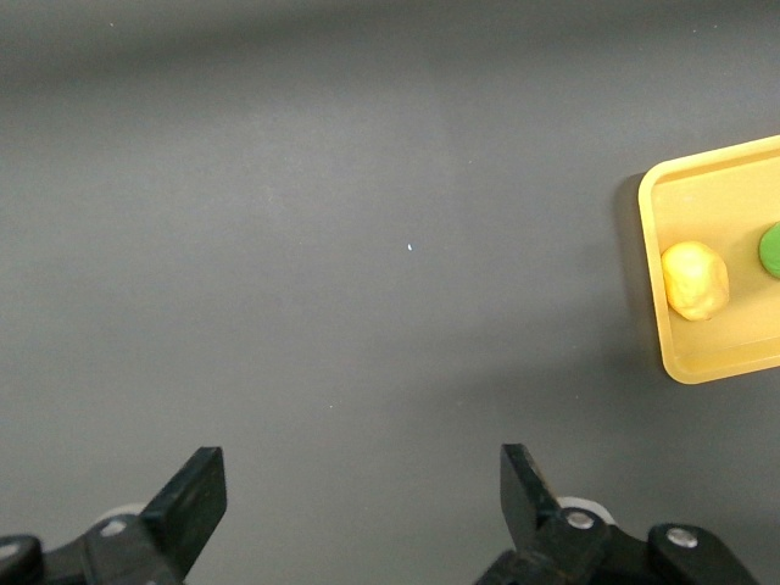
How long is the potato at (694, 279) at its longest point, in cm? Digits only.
9.0
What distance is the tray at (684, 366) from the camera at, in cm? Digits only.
55.3
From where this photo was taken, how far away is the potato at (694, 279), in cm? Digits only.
51.4
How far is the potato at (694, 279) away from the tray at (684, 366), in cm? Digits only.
10.8
